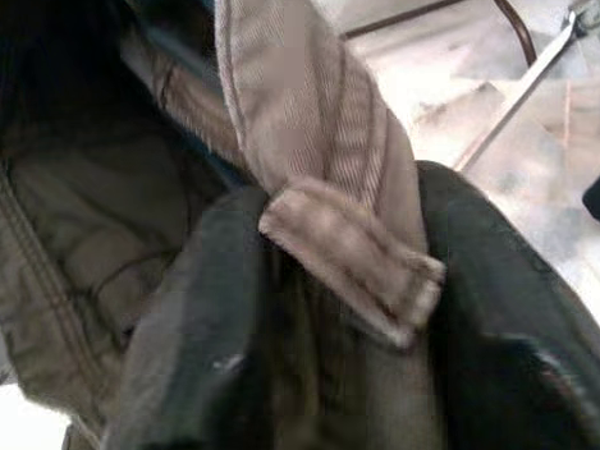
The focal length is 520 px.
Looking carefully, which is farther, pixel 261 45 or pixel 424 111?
pixel 424 111

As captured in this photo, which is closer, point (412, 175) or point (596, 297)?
point (412, 175)

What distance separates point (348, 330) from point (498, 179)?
0.968 metres

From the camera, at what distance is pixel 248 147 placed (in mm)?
78

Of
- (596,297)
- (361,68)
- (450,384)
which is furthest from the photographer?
(596,297)

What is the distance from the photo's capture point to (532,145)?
988 millimetres

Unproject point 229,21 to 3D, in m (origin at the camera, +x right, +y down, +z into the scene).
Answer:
(-0.011, -0.032, 0.081)

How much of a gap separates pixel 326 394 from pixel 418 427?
0.013 metres

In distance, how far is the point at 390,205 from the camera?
76mm

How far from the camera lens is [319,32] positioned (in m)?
0.089

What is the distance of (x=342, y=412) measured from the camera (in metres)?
0.071

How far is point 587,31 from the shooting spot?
72.5 centimetres

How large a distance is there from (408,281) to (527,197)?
95.5 centimetres

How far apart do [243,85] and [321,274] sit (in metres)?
0.033

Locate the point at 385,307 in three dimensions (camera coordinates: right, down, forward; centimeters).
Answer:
(1.1, 1.1, 6.9)

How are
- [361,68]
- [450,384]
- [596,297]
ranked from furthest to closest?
[596,297], [361,68], [450,384]

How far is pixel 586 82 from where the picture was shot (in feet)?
3.331

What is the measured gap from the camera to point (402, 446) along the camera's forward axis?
0.067 metres

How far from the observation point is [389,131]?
0.275 feet

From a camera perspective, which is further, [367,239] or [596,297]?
[596,297]

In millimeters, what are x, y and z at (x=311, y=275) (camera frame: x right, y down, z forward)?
(2, 7, 72)

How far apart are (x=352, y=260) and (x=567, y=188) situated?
3.245ft

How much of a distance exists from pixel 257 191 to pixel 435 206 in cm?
2.7
